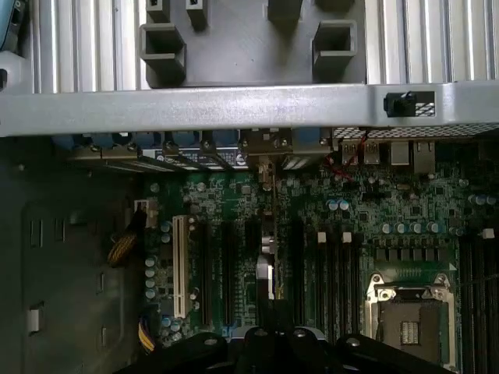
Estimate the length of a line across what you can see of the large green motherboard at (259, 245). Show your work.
Real span ≈ 27.7 cm
Edge pixels: (146, 236), (461, 261)
Apparent span = √((461 - 146)² + (261 - 236)²) = 316 px
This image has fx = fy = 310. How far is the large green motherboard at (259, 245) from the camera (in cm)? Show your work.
Depth = focal length × real span / apparent span = 310 × 27.7 / 316 = 27.2 cm
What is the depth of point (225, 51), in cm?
29.2
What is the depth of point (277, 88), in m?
0.120
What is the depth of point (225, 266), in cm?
27.2
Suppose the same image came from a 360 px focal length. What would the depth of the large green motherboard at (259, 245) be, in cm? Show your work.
Depth = focal length × real span / apparent span = 360 × 27.7 / 316 = 31.6 cm
